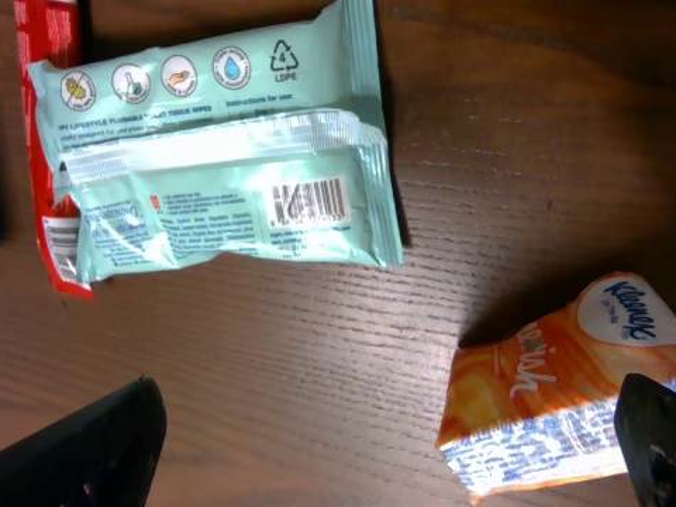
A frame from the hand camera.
**Question:** teleop here, will the wipes pack @ <265, 188> fit between the pads at 10 cm open? Answer yes or no.
**Answer:** Yes.

**Question:** Of the orange pocket tissue pack @ <528, 438> and the wipes pack @ <265, 188>, which lies nearer to the camera? Answer in a sentence.
**Answer:** The orange pocket tissue pack is nearer.

**Question:** How far does the barcode @ <306, 203> lie from the point of view of this shot? Tell me briefly.
**Answer:** Around 15.3 cm.

**Question:** The barcode @ <306, 203>: how wide? Tell me briefly.
**Answer:** Close to 1.4 cm.

